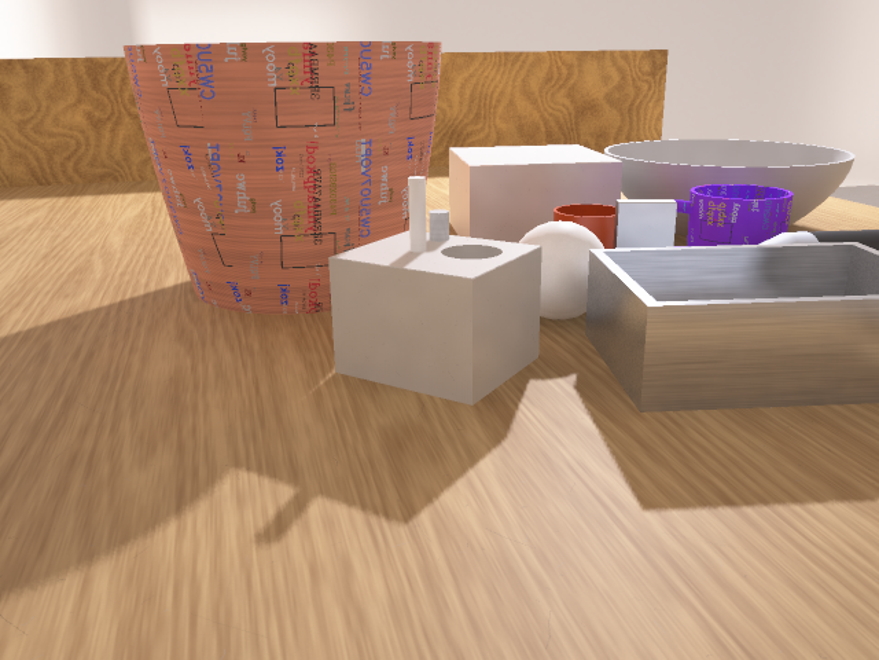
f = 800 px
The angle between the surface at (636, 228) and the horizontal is 90 deg.
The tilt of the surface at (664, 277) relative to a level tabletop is 90 deg.
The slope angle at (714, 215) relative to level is 88 deg.
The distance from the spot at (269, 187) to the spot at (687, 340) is 28 cm.
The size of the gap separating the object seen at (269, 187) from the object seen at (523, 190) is 6 cm.
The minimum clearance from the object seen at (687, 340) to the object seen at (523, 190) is 23 cm.
